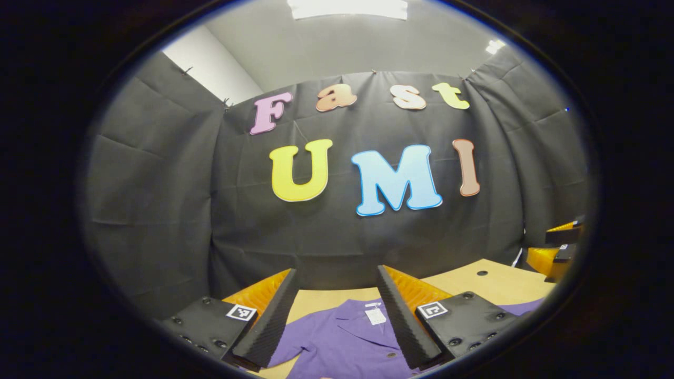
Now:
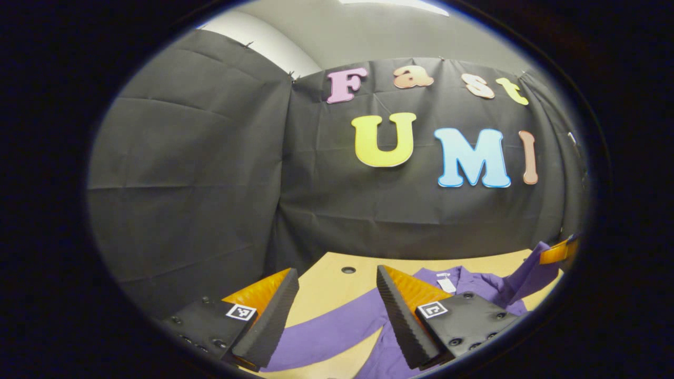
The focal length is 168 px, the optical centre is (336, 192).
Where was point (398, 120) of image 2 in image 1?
[313, 149]
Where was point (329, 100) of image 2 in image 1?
[252, 131]
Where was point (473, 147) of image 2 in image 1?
[394, 169]
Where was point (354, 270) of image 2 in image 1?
hidden
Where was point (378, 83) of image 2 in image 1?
[301, 108]
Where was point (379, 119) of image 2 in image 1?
[295, 149]
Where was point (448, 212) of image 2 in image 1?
[372, 242]
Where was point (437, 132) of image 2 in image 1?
[354, 158]
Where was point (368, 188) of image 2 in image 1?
[286, 223]
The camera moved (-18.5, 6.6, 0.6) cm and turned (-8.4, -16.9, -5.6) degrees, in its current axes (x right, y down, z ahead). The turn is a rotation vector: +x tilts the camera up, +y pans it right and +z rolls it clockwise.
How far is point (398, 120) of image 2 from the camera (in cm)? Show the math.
Match in image 1: (313, 149)
Lens distortion: too large to triangulate
Estimated depth ≈ 84.4 cm
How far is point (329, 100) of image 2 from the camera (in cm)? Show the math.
Match in image 1: (252, 131)
Lens distortion: too large to triangulate
Estimated depth ≈ 107.5 cm
